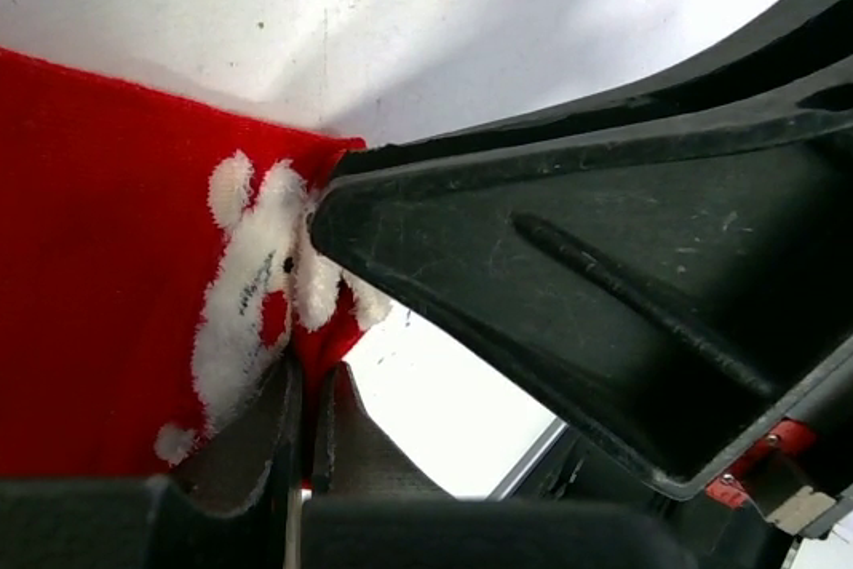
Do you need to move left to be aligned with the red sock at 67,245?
Yes.

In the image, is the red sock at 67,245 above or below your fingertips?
Above.

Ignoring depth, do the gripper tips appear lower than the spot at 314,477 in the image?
No.

